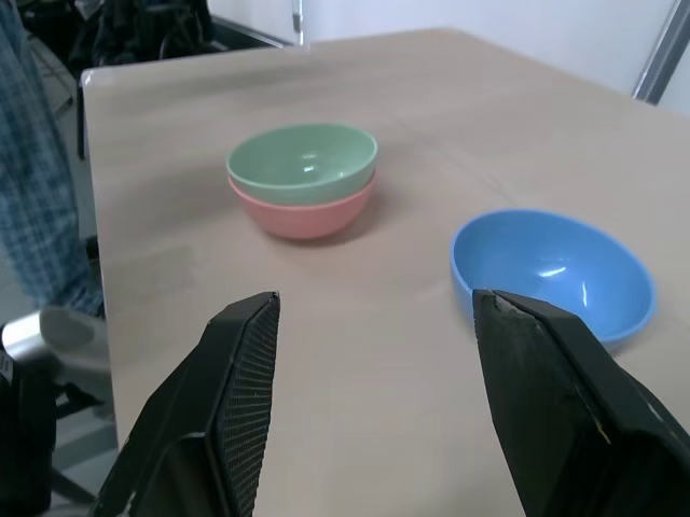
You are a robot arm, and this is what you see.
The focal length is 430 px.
In the actual world, the pink bowl located at (303, 215) is how far from pixel (27, 135)? I need it in cm. Digits only.
89.0
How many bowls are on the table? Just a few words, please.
Three bowls
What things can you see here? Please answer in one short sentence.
I can see some bowls on a table, two black gripper fingers, and part of a person in plaid clothing.
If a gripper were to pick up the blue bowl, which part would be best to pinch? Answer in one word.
Rim
From this vantage point, how far off is the pink bowl located at (303, 215)? I need it in cm. Digits only.
33.1
